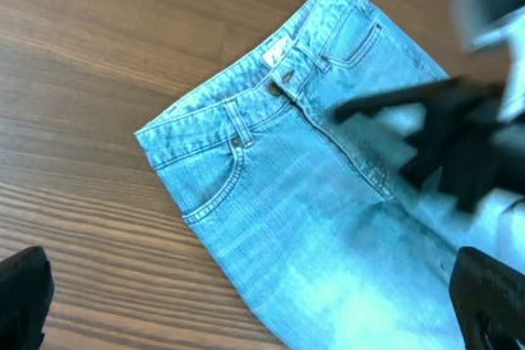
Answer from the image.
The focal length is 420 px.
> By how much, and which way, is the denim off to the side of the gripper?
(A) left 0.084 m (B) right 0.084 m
(B) right 0.084 m
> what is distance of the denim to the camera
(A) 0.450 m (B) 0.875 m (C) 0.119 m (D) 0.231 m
(A) 0.450 m
